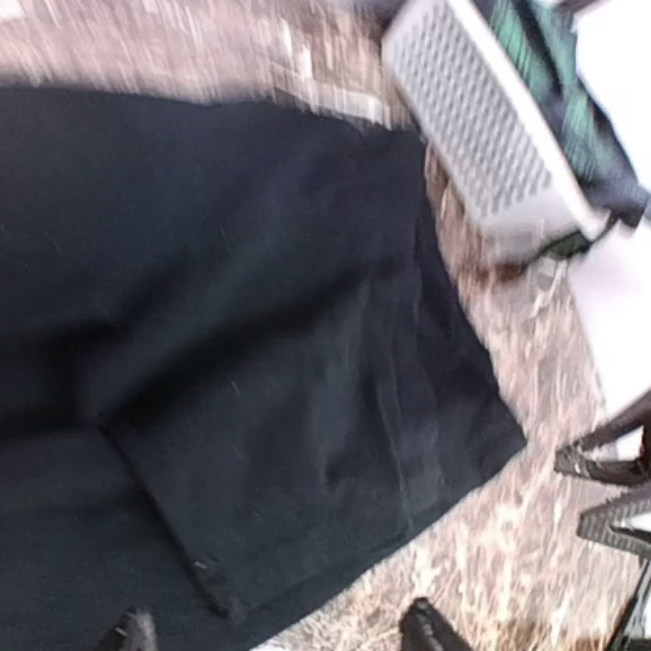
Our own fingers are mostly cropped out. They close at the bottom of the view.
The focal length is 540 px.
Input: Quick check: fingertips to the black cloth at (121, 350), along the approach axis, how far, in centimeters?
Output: 12.8
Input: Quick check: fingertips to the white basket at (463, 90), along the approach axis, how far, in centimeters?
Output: 36.6
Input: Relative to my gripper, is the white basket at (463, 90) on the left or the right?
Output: right
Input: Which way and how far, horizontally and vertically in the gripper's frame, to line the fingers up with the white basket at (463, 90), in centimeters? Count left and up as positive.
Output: (-15.2, 11.9)
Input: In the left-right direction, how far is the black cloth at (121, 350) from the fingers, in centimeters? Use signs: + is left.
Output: 6.1
